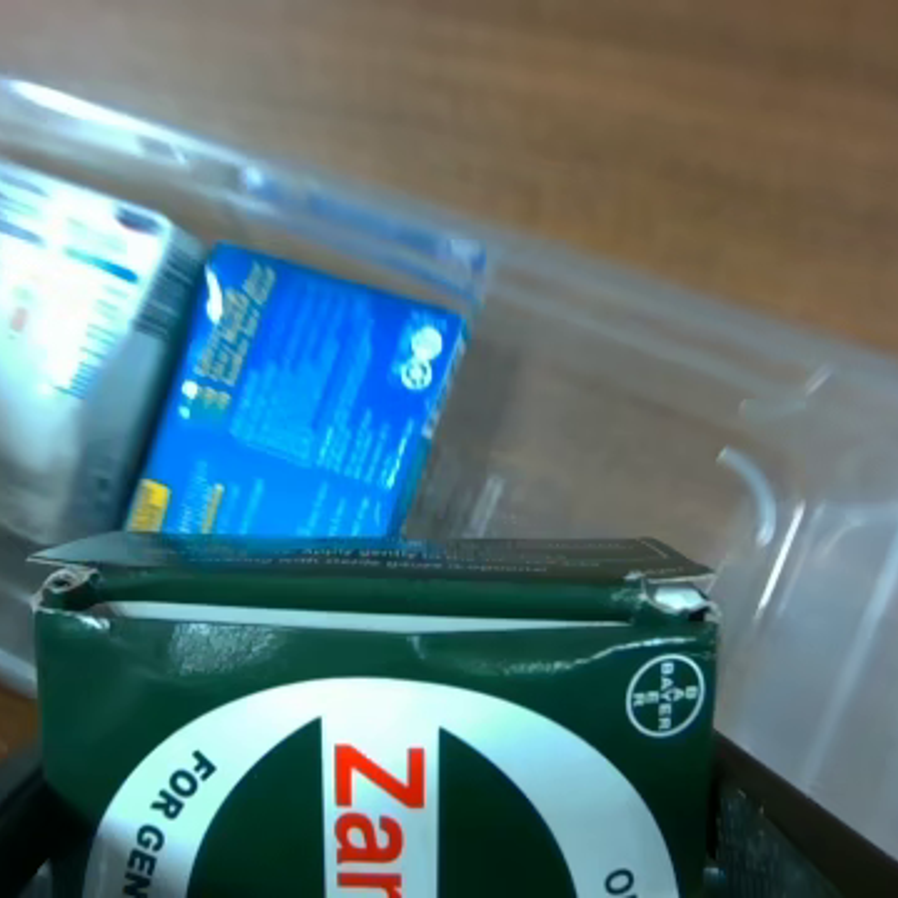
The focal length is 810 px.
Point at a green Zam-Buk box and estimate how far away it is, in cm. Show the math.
Location: (365, 719)
Opposite edges: (43, 715), (712, 715)
Apparent size = 712 - 43 = 669 px
Real size ~ 5.9 cm
Depth = focal length * real size / apparent size = 810 * 5.9 / 669 = 7.1 cm
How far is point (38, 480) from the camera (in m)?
0.24
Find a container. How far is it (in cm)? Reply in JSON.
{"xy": [664, 420], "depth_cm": 25.5}
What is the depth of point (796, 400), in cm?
24.9
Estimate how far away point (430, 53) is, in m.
0.28
